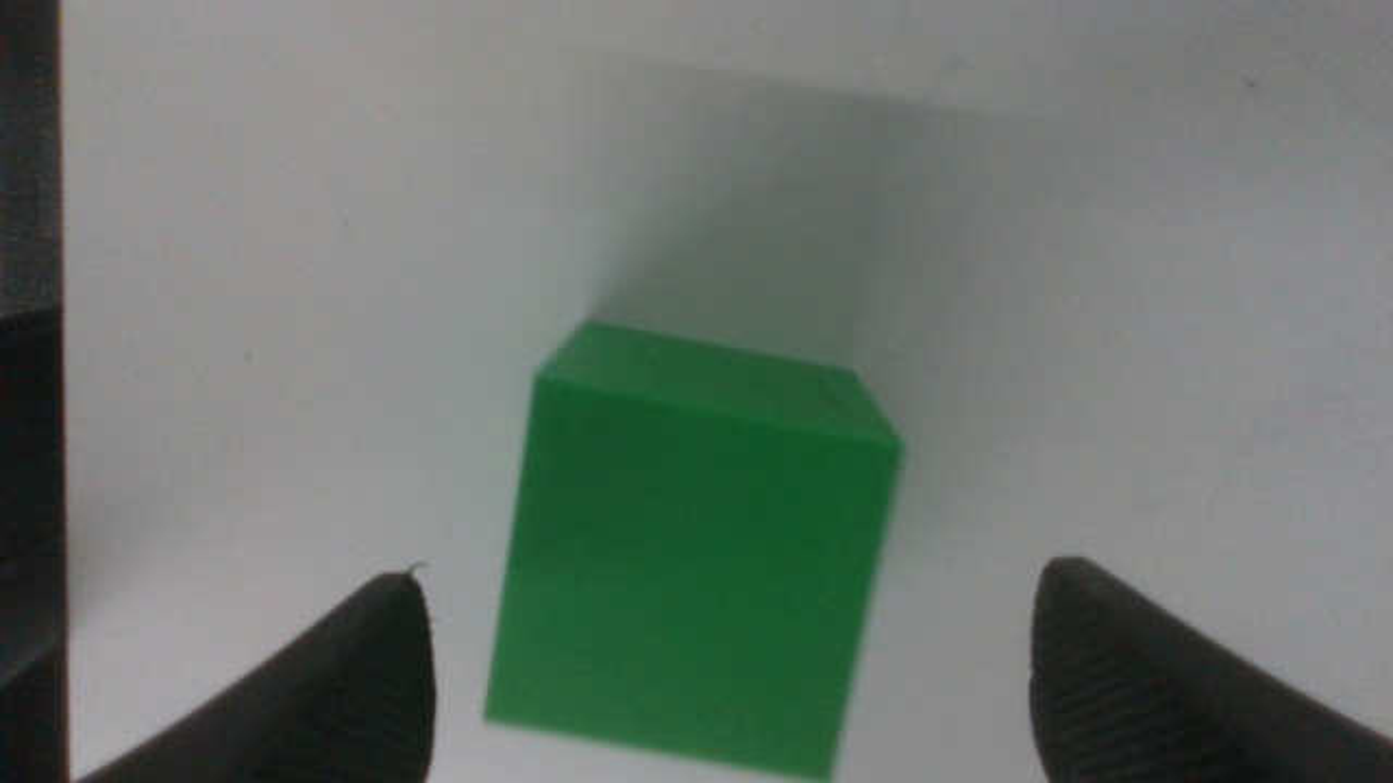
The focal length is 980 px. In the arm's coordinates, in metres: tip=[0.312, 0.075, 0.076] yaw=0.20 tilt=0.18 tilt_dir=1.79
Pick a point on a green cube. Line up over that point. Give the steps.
Green cube: pixel (693, 570)
Going straight down, the gripper lands at: (734, 591)
Error right in the picture ≈ -0.005 m
Error up in the picture ≈ 0.003 m
Picture right, in the arm's axes = (cos(yaw), sin(yaw)) = (cos(0.20), sin(0.20)) = (0.980, 0.199)
Picture up, in the arm's axes = (-sin(yaw), cos(yaw)) = (-0.199, 0.980)
Move = error right × picture right + error up × picture up = -0.005 × (0.980, 0.199) + 0.003 × (-0.199, 0.980) = (-0.005, 0.002) m
Target = tip + move = (0.312, 0.075) + (-0.005, 0.002) = (0.307, 0.077) m
Distance to move = √((-0.005)² + 0.002²) = 0.005 m
Already lined up (within 0.02 m)? 0.005 < 0.02, so yes
